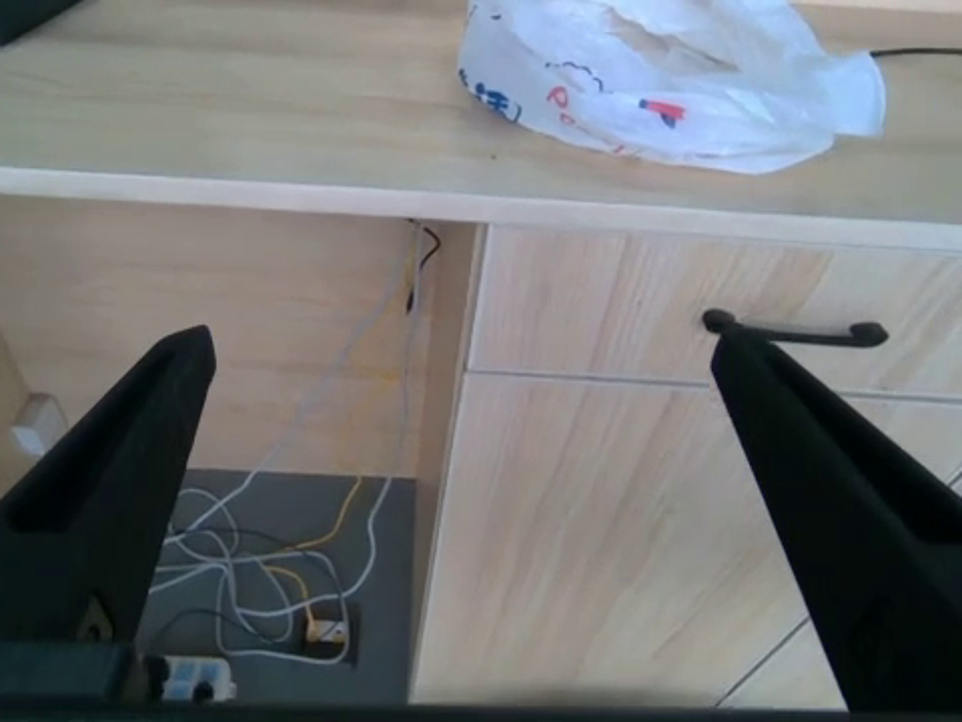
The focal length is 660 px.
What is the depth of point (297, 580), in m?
1.17
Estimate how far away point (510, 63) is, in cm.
42.8
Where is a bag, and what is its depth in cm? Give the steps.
Position in the image: (660, 81)
Edge pixels: (465, 87), (884, 87)
Apparent size = 884 - 465 = 419 px
True size: about 24.7 cm
Distance from the camera = focal length * true size / apparent size = 660 * 24.7 / 419 = 38.9 cm
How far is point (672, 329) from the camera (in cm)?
45.6
